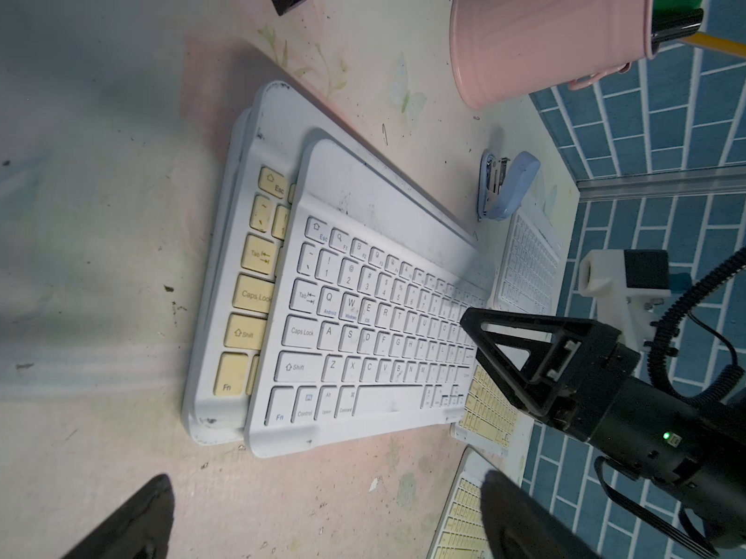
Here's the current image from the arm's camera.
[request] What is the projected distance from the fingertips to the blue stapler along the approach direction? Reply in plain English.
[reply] About 24.2 cm.
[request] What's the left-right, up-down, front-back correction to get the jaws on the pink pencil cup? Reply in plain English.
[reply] The move is 14.3 cm to the right, 13.4 cm up and 20.3 cm forward.
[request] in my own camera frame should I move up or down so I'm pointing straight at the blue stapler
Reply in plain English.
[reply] Up, in its own frame.
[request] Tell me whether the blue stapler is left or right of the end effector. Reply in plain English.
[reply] From what I can see, right.
